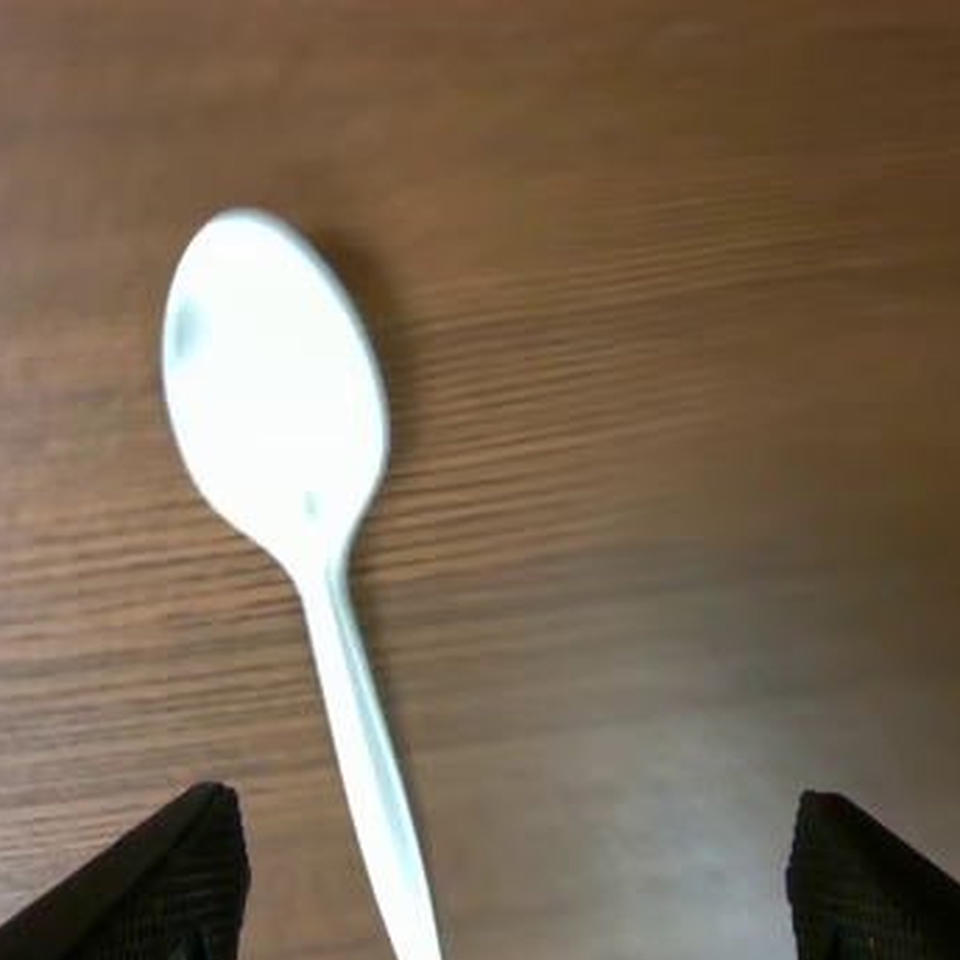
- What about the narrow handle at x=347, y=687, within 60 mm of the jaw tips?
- No.
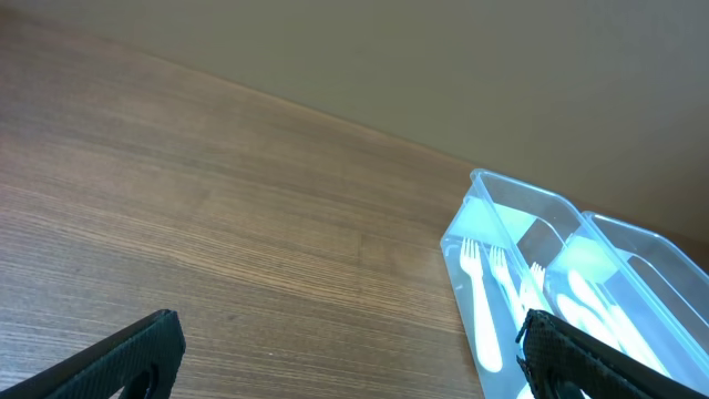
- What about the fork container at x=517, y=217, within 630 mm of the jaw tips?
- Yes.
